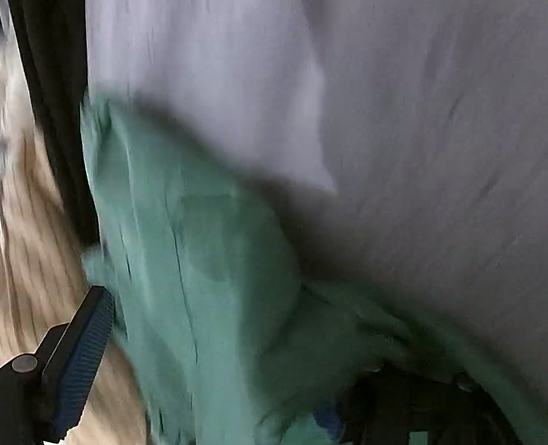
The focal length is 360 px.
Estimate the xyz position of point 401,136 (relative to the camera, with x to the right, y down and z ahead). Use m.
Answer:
(0.035, -0.022, 0.090)

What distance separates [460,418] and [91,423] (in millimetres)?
566

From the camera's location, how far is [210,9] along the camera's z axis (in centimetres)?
12.4

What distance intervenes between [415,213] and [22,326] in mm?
509

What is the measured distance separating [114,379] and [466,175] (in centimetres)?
53.9

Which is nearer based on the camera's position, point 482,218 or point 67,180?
point 482,218

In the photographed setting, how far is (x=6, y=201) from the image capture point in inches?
15.35

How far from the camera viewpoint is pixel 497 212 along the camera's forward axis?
0.075m

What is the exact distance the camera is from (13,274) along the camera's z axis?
1.296ft

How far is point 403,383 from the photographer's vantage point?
0.264 feet

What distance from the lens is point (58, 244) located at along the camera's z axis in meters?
0.407

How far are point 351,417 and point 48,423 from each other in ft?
0.238

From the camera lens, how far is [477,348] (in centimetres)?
8.6

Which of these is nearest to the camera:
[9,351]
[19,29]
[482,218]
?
[482,218]

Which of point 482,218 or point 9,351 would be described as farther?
point 9,351

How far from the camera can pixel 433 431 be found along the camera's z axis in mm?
74

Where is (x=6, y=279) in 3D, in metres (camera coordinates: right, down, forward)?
(-0.368, 0.086, 0.393)

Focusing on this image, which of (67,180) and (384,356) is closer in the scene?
(384,356)

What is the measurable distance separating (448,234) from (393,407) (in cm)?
4.6

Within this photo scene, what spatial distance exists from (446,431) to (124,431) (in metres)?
0.580

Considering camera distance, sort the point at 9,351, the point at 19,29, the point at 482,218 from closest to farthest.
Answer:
the point at 482,218, the point at 19,29, the point at 9,351

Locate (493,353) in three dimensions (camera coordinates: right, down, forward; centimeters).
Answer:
(6.5, 3.7, 8.4)

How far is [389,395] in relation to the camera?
77 millimetres
